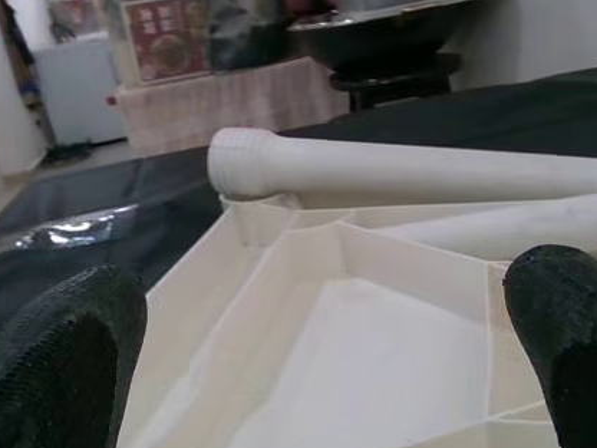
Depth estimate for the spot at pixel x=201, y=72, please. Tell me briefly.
The distance between the lens and the spot at pixel x=201, y=72 is 121 cm.
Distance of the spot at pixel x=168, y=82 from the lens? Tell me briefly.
The distance from the camera to the spot at pixel x=168, y=82 is 120 cm.
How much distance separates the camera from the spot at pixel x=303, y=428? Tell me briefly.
The camera is separated from the spot at pixel x=303, y=428 by 25 cm.
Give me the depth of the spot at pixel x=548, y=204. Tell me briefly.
Along the camera's viewing axis, the spot at pixel x=548, y=204 is 30 cm out.
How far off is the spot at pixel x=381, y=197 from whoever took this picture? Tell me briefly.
The z-distance from the camera to the spot at pixel x=381, y=197 is 36 cm.
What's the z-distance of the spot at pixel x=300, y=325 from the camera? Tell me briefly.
The distance between the lens and the spot at pixel x=300, y=325 is 32 cm.
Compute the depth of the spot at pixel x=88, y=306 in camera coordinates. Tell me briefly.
The range from the camera to the spot at pixel x=88, y=306 is 8 cm.
